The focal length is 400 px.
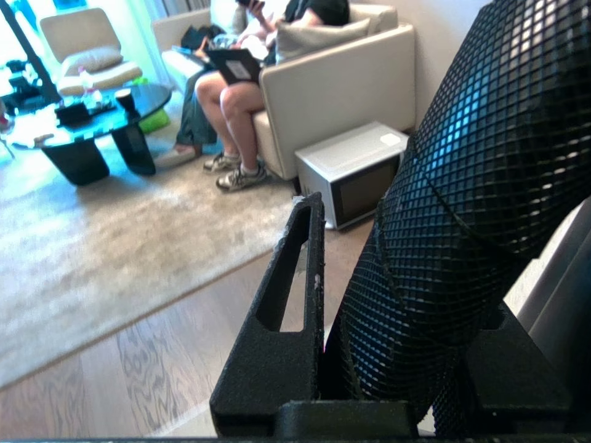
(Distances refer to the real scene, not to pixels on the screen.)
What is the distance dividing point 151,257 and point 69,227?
0.620 m

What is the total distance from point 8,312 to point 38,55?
115.16 inches

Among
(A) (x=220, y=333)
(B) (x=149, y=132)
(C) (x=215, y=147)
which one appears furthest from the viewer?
(B) (x=149, y=132)

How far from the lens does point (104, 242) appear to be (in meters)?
2.023

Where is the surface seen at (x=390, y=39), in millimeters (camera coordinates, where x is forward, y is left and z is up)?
(1824, -445, 851)

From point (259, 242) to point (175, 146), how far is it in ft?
3.546

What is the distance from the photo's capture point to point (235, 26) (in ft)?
9.723

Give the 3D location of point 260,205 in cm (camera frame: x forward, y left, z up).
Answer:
(204.3, 17.4, 7.8)

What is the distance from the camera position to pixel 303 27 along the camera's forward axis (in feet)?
5.626

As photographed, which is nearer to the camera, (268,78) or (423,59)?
(268,78)

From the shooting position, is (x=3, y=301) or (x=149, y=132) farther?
(x=149, y=132)

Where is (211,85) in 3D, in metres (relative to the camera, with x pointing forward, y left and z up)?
(2.058, 0.419, 0.689)

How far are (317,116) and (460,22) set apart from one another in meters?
0.728

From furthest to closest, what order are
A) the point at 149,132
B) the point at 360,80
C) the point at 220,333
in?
1. the point at 149,132
2. the point at 360,80
3. the point at 220,333

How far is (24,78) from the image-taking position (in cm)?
381.7

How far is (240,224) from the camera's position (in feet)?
6.375

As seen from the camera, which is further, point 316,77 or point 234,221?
point 234,221

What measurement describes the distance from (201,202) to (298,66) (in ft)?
2.928

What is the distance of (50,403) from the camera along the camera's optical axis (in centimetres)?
133.6

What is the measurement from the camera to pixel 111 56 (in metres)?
3.201

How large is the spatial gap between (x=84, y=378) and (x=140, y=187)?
1.256m

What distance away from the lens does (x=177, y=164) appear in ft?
8.348

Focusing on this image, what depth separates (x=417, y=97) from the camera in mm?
2055
